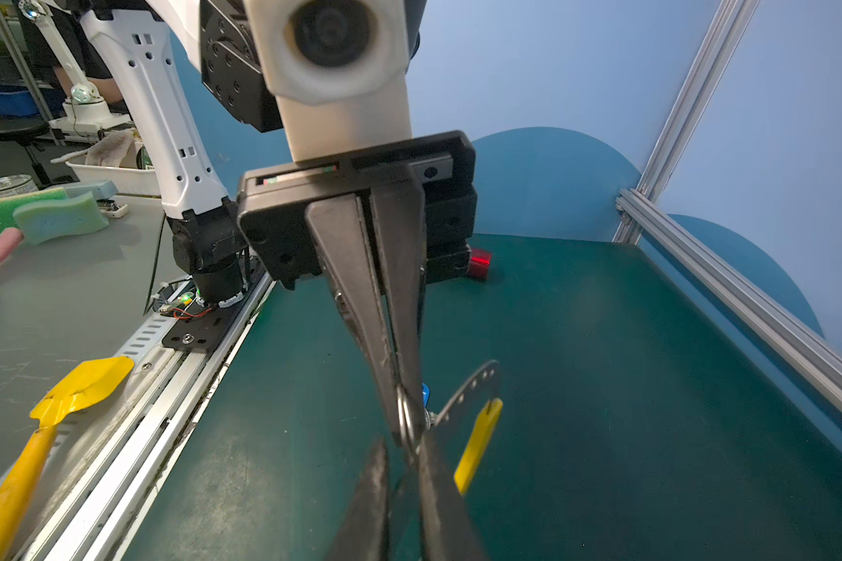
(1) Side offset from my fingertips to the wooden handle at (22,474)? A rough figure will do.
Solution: 33 cm to the left
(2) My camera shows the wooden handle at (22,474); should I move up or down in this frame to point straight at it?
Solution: down
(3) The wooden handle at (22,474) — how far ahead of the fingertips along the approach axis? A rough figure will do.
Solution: approximately 12 cm
